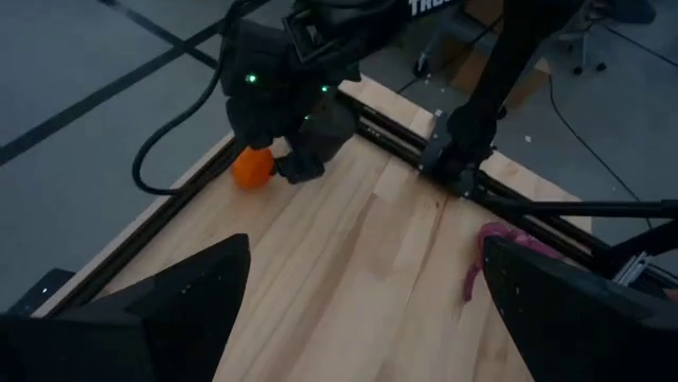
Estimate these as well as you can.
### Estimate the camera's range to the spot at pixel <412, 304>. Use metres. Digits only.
0.57

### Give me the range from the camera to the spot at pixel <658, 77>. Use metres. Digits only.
3.55

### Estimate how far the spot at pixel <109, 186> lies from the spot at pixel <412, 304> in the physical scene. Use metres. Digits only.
1.39

